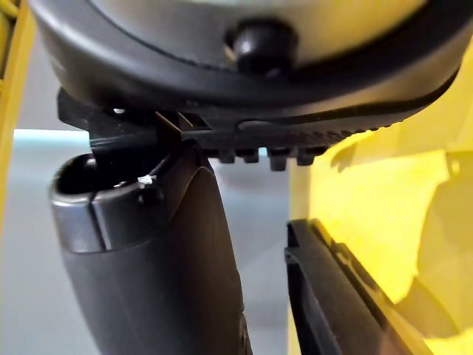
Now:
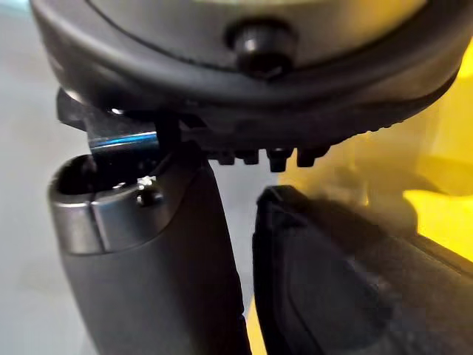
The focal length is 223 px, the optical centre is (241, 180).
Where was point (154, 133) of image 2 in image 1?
moved
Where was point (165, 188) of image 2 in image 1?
on the gripper
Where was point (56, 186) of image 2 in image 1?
on the gripper
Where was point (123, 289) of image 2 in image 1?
moved
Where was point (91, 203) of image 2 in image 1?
on the gripper
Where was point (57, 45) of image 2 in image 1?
on the gripper
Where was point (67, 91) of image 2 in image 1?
on the gripper
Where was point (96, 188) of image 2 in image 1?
on the gripper
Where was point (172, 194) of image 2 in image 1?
on the gripper
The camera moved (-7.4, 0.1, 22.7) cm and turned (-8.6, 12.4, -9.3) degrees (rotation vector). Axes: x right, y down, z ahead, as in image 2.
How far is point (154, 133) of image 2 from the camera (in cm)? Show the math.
Match in image 1: it moved, so can't triangulate
Depth ≈ 6.1 cm
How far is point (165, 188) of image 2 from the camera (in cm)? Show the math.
Match in image 1: it moves with the camera, so can't triangulate
Depth ≈ 5.4 cm
